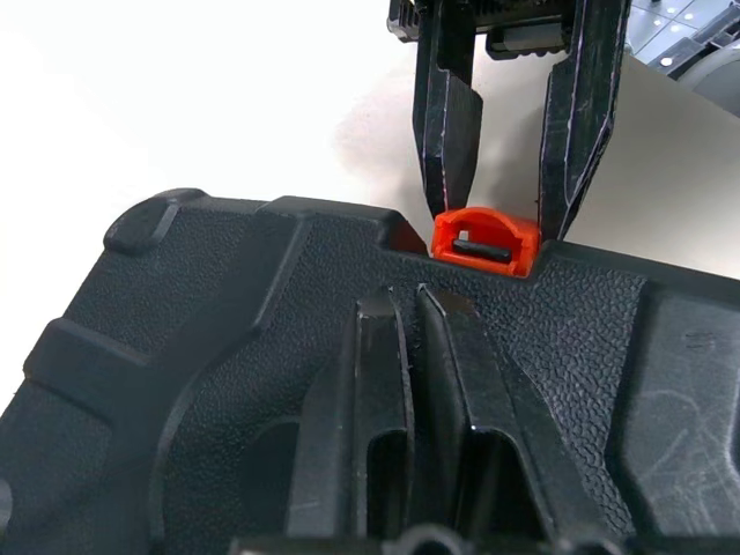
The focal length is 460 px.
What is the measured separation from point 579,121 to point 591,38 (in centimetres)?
2.0

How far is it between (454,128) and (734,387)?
9.3 cm

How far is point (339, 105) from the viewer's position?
0.193 metres

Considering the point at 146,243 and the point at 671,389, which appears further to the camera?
the point at 146,243

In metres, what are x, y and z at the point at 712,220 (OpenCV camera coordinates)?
(0.104, -0.019, 0.136)

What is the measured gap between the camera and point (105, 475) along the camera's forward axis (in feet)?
0.386

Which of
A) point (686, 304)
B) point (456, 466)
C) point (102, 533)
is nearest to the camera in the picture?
point (456, 466)

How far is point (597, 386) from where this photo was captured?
89 mm

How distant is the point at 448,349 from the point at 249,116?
0.169 meters

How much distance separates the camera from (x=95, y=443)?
0.123 m

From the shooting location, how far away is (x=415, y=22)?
0.130m

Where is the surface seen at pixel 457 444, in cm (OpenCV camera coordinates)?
(1.2, 2.3, 6.3)

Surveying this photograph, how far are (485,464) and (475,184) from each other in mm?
117

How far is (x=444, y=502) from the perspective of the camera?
7.0 cm

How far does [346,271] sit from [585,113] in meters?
0.070

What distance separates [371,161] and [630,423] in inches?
5.06

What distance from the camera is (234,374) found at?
115mm

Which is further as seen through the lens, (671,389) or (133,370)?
(133,370)

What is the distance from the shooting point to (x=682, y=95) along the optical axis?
0.153 metres

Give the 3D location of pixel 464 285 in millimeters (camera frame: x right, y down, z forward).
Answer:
(22, 1, 105)

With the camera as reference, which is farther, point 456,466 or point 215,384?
point 215,384

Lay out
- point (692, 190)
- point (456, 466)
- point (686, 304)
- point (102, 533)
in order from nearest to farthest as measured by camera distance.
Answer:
point (456, 466)
point (686, 304)
point (102, 533)
point (692, 190)

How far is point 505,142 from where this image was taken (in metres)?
0.163
